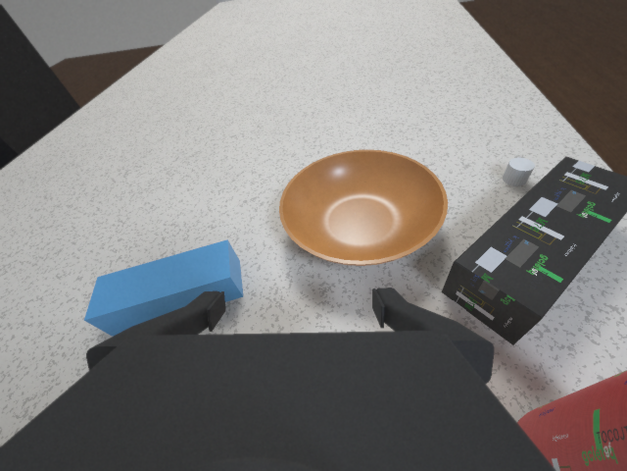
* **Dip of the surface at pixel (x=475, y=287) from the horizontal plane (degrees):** 90 deg
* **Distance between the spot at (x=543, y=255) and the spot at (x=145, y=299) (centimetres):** 26.2 cm
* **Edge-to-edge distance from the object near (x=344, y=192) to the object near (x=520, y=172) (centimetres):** 7.7 cm
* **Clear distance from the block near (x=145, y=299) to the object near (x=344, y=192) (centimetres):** 4.5 cm
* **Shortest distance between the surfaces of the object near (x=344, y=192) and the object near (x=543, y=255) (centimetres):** 2.3 cm
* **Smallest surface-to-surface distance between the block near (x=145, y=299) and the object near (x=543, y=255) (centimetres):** 15.0 cm
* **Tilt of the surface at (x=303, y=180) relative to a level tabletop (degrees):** 59 deg
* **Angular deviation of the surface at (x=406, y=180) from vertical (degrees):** 42 deg
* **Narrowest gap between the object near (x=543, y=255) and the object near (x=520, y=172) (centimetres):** 1.7 cm
